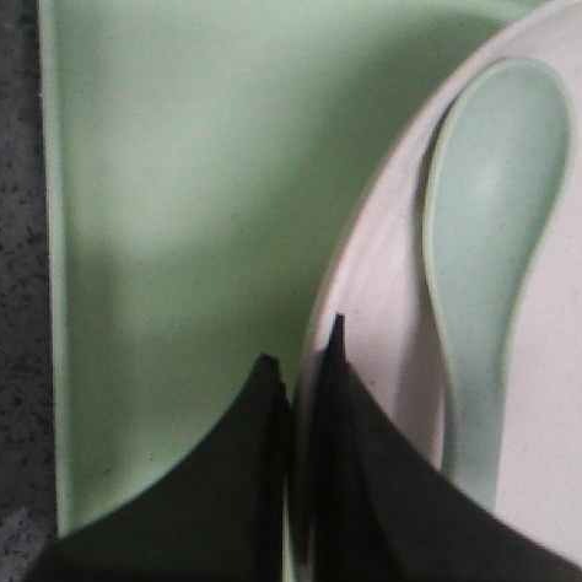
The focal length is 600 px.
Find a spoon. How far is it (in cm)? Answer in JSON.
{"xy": [501, 159], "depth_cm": 16.3}
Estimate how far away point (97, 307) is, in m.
0.15
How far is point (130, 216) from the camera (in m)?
0.16
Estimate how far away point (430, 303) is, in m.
0.16
